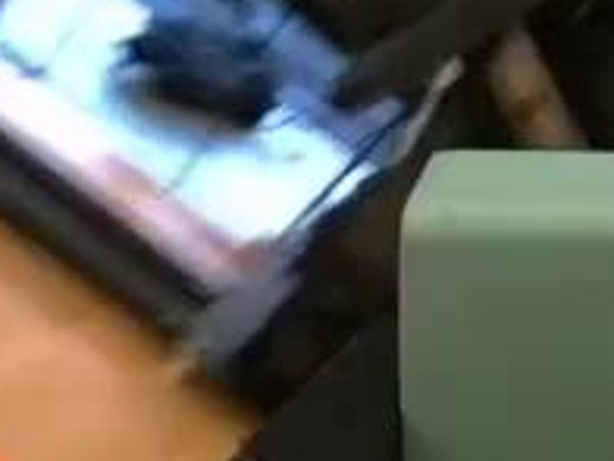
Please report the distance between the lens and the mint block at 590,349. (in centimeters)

approximately 7.9 centimeters

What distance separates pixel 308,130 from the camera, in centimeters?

approximately 339.1 centimeters

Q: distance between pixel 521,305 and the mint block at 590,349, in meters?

approximately 0.007 meters

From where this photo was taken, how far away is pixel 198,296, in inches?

approximately 28.1 inches

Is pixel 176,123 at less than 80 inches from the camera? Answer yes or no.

no

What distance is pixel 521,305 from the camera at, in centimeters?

approximately 7.9 centimeters

